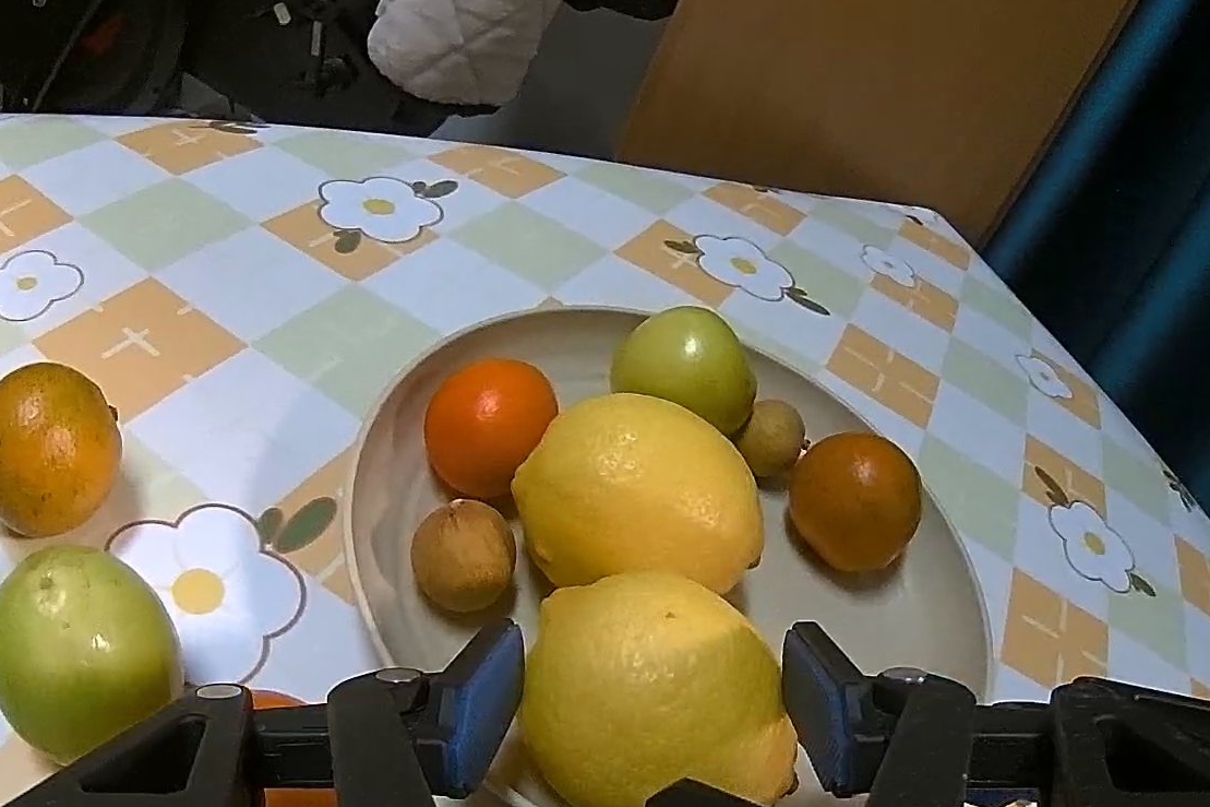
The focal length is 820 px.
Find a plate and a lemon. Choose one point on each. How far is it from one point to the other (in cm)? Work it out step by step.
Plate: at (919, 612), depth ≈ 26.1 cm
Lemon: at (627, 483), depth ≈ 19.2 cm
Difference across the image ≈ 10.6 cm
Depth difference = 26.1 − 19.2 = 6.9 cm
Total distance = √(difference across the image² + depth difference²) = √(10.6² + 6.9²) = 12.6 cm
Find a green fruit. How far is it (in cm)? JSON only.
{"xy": [82, 655], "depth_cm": 12.6}
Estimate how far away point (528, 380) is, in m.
0.229
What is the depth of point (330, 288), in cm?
28.7
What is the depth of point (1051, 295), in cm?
61.1
